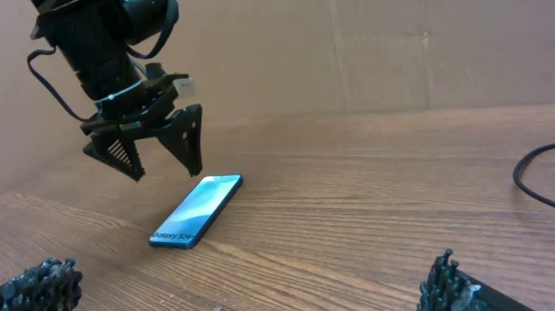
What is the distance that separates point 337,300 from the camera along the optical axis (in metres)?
0.315

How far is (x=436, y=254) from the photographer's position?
1.093ft

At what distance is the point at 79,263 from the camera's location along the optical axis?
46.9 cm

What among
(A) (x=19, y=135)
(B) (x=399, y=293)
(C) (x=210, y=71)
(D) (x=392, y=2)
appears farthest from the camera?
(A) (x=19, y=135)

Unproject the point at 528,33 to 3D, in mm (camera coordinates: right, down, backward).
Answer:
(335, -164, -495)

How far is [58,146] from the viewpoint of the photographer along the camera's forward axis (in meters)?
0.970

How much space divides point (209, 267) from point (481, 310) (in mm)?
352

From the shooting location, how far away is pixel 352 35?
24.20 inches

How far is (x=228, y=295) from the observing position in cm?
35.2

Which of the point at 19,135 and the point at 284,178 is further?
the point at 19,135

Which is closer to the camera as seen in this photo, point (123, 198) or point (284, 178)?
point (284, 178)

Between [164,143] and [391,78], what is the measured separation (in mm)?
415

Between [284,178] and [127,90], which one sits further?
[284,178]

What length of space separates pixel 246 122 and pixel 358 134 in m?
0.288

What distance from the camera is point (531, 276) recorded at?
0.291m

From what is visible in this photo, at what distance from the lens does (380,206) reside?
0.416 meters

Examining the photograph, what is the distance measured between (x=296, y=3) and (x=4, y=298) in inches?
25.70

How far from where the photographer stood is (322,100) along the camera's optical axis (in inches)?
27.68

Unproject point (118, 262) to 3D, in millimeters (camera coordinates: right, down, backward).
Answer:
(-205, 137, -448)

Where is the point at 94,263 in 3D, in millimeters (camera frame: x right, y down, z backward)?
(-244, 143, -460)

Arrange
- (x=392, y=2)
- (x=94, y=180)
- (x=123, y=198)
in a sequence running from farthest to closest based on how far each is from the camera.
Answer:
1. (x=94, y=180)
2. (x=123, y=198)
3. (x=392, y=2)

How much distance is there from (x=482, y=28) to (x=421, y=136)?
6.86 inches

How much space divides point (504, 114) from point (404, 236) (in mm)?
286
